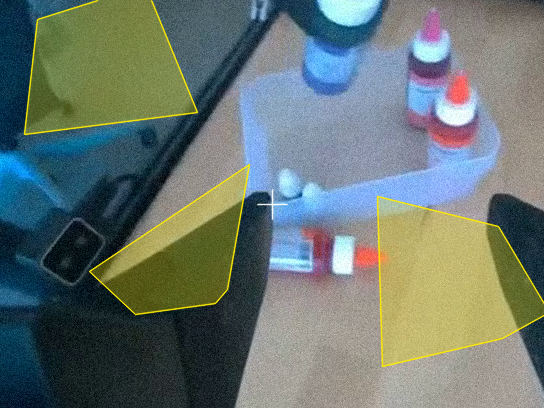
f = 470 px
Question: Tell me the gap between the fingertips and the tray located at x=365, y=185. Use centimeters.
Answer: 21.6 cm

